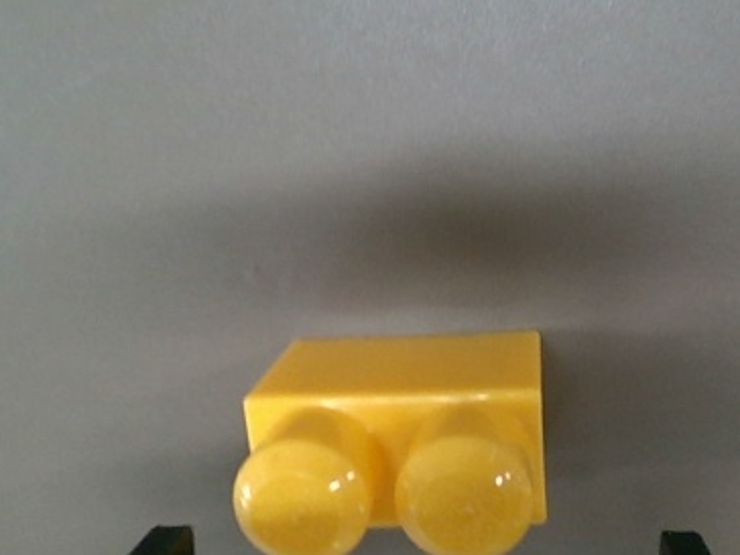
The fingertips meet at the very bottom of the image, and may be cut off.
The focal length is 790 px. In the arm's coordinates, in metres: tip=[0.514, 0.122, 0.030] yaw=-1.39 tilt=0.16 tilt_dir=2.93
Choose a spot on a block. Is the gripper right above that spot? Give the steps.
Block: pixel (395, 442)
Spot straight below the gripper: (448, 458)
Gap right in the image ~ -0.007 m
Gap up in the image ~ 0.025 m
Image right, in the arm's axes = (cos(yaw), sin(yaw)) = (cos(-1.39), sin(-1.39)) = (0.180, -0.984)
Image up, in the arm's axes = (-sin(yaw), cos(yaw)) = (0.984, 0.180)
Move = gap right * image right + gap up * image up = -0.007 * (0.180, -0.984) + 0.025 * (0.984, 0.180) = (0.023, 0.011) m
New position = tip + move = (0.514, 0.122) + (0.023, 0.011) = (0.537, 0.133) m
Distance to move = sqrt(0.023**2 + 0.011**2) = 0.025 m
Lined up (within 0.02 m)? 0.025 >= 0.02, so no
